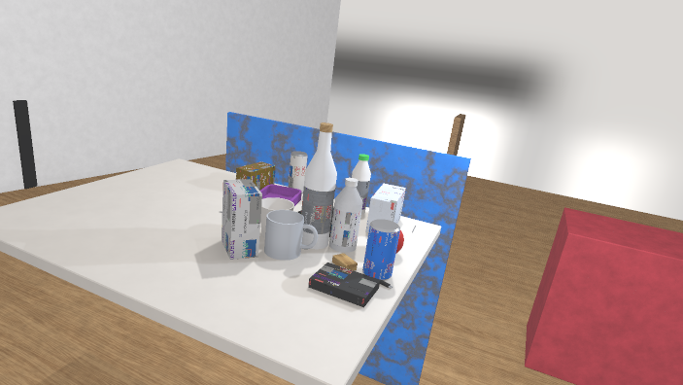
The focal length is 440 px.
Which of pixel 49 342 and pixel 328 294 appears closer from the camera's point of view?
pixel 328 294

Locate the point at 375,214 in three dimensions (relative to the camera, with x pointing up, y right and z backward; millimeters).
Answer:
(-59, 91, -1199)

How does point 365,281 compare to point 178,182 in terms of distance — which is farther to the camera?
point 178,182

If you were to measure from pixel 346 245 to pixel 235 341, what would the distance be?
424mm

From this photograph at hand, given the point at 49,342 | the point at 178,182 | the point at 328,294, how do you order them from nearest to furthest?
the point at 328,294
the point at 178,182
the point at 49,342

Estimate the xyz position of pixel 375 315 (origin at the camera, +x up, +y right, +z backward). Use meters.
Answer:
(-0.235, 0.065, -0.850)

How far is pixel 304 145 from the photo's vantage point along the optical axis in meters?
1.799

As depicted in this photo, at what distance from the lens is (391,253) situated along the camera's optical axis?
3.147 ft

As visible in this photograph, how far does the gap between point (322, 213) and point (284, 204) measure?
133 mm

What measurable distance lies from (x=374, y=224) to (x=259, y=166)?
58.5cm

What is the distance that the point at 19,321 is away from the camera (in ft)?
6.491

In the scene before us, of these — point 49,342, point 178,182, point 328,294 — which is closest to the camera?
point 328,294

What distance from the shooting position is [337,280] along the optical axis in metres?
0.911

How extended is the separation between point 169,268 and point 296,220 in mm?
310

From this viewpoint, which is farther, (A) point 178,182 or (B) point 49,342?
(B) point 49,342

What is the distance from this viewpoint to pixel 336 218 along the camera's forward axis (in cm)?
107.1

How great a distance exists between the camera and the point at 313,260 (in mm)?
1029

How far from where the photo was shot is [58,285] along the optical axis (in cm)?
228.7

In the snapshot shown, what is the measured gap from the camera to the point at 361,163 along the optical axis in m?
1.305

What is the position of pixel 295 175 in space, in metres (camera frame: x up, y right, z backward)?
(0.054, -0.146, -1.418)

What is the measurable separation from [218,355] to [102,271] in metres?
1.243

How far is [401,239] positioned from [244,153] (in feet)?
3.475

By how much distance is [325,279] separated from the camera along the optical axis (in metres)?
0.908
